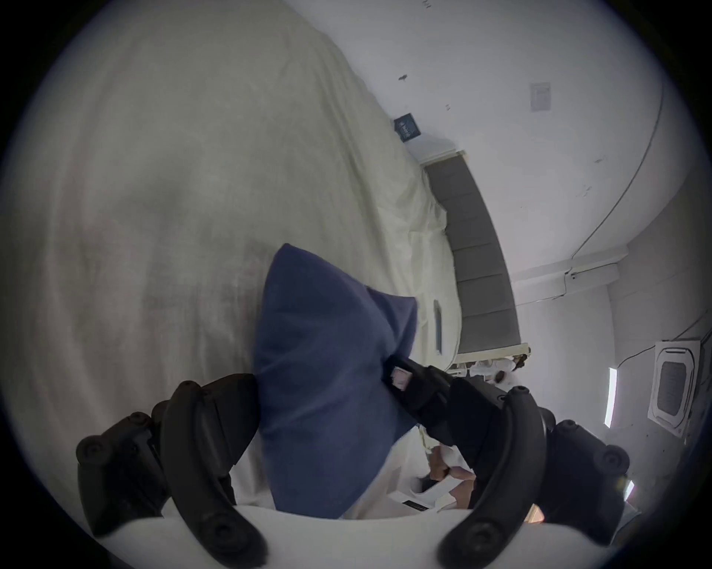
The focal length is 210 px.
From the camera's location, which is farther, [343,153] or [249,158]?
[343,153]

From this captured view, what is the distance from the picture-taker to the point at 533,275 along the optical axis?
314.6 centimetres

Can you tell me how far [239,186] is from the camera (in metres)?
0.117

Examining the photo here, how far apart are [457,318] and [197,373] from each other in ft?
2.844

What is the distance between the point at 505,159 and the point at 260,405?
5.916 feet

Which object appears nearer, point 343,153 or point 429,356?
point 343,153

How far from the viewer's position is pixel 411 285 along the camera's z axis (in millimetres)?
406

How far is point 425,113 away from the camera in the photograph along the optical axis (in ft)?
2.827

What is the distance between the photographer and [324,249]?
187 millimetres

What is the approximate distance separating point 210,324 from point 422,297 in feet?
1.383

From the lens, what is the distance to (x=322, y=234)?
7.44 inches

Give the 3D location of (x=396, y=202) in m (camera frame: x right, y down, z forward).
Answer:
(0.088, -0.181, 0.430)

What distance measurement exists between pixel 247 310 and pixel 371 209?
0.770ft

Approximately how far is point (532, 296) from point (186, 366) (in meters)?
5.093

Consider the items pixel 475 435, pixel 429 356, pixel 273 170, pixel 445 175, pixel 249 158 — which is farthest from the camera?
pixel 445 175

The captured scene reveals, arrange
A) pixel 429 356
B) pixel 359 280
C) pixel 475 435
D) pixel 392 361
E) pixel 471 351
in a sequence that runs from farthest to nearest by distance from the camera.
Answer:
pixel 471 351
pixel 429 356
pixel 359 280
pixel 392 361
pixel 475 435

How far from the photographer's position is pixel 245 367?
4.07 inches

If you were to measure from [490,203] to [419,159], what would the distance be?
92.1cm

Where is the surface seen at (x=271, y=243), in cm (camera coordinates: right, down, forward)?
(-5.9, -2.9, 13.6)

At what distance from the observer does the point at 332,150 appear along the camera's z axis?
231 mm

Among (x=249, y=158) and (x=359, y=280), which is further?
(x=359, y=280)

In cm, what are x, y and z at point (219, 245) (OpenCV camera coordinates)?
(-7.8, -2.3, 10.2)

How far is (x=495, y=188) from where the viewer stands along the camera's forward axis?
1.411 meters
